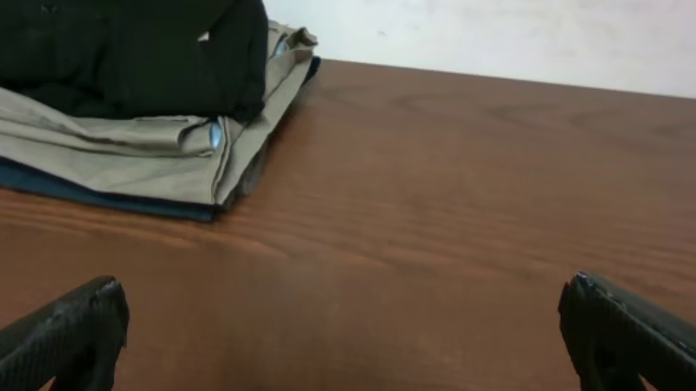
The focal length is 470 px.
fingertip distance (the black cloth located at column 119, row 34): 13.0 in
